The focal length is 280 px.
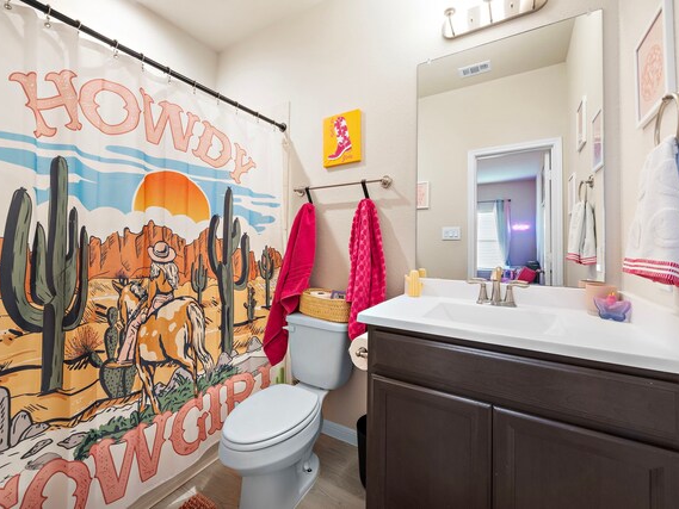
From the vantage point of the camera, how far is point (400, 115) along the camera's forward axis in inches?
59.9

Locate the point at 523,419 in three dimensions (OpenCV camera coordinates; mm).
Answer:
(518, 462, 779)

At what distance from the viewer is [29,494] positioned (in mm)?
987

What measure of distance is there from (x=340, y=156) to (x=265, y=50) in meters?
1.06

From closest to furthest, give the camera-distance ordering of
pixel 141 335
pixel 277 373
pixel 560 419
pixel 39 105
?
pixel 560 419
pixel 39 105
pixel 141 335
pixel 277 373

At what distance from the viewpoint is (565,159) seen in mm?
1169

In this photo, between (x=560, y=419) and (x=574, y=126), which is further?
(x=574, y=126)

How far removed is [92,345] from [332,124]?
157 centimetres

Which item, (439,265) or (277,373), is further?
(277,373)

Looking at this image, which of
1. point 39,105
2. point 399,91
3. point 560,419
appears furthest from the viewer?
point 399,91

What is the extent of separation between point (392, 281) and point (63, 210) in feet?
4.61

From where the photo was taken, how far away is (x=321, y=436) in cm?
175

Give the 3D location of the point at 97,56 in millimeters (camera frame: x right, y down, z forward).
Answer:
(-945, -777, 1147)

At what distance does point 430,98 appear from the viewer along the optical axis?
4.70 ft

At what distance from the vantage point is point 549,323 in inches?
41.0

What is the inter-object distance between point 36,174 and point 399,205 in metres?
1.45

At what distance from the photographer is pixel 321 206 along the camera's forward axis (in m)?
1.80

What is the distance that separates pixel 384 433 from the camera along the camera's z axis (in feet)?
3.33

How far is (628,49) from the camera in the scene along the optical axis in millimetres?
991

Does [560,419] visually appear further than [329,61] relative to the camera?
No

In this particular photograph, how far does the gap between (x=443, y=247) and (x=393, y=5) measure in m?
1.33

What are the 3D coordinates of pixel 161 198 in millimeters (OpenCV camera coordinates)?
(-800, -254, 1315)

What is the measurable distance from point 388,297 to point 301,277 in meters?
0.54
